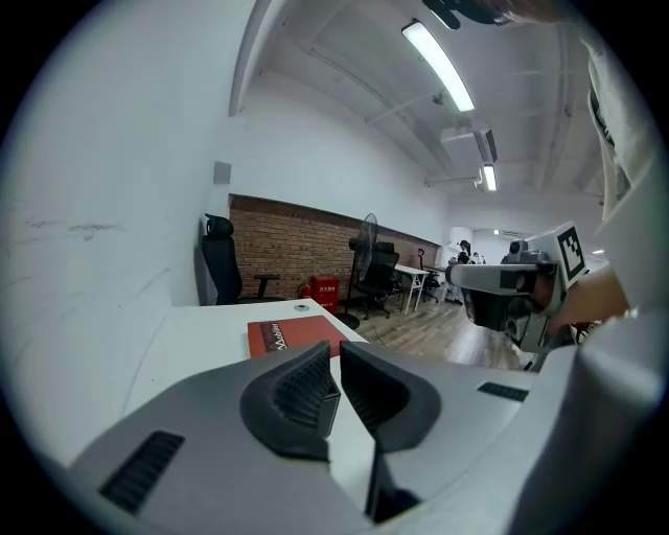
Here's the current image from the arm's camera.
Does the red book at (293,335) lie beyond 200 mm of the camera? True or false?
true
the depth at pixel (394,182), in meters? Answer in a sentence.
Pixel (394,182) appears at a camera distance of 2.515 m.
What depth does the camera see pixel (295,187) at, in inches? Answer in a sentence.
Pixel (295,187) is at a depth of 63.7 in.
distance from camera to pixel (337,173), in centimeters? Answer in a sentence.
The distance from the camera to pixel (337,173) is 186.6 cm.
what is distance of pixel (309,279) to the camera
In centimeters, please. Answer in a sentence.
Measured from the camera, pixel (309,279) is 211.2 cm away.
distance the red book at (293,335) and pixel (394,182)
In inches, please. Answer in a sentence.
The red book at (293,335) and pixel (394,182) are 116.2 in apart.
